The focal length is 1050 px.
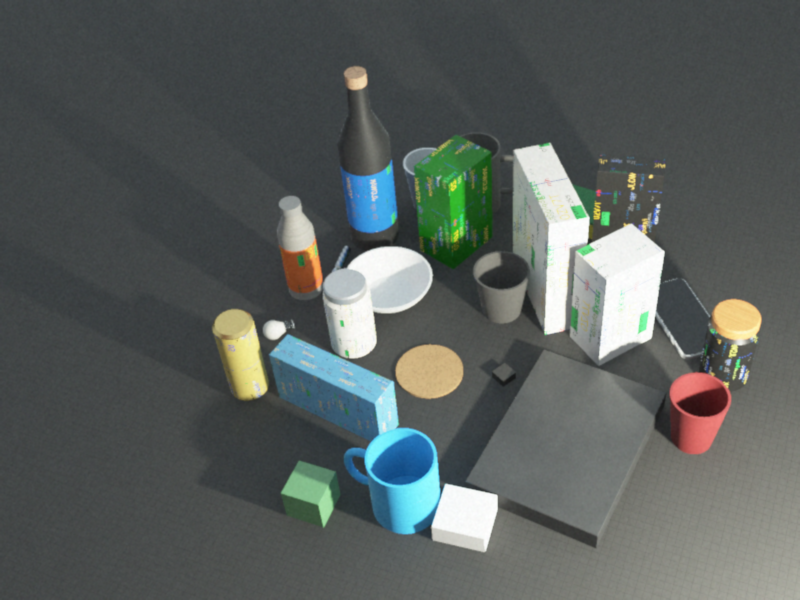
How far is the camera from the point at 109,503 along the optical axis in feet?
4.39

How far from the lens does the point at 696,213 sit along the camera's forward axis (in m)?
1.63

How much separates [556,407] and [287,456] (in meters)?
0.35

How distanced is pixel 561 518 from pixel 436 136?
797mm

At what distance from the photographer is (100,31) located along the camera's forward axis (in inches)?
84.04

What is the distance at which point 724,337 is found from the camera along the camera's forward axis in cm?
132.1

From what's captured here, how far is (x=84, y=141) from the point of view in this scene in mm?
1879

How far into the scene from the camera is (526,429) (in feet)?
4.39

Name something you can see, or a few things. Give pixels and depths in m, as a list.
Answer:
- jar [731, 343]: 1.318 m
- bulb [276, 329]: 1.497 m

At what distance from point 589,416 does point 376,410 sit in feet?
0.90

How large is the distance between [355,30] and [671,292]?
0.90m

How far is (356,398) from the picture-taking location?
1322 millimetres

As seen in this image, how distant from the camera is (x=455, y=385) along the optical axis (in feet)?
4.68

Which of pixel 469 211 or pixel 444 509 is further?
pixel 469 211

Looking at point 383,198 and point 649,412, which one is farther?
point 383,198

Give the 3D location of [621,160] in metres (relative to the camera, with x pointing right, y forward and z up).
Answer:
(0.310, 1.472, 0.195)

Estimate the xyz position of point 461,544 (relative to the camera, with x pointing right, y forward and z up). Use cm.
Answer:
(7.3, 125.5, -29.2)

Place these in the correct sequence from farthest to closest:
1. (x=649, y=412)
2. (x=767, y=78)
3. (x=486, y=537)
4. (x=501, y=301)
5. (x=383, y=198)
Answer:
(x=767, y=78) → (x=383, y=198) → (x=501, y=301) → (x=649, y=412) → (x=486, y=537)
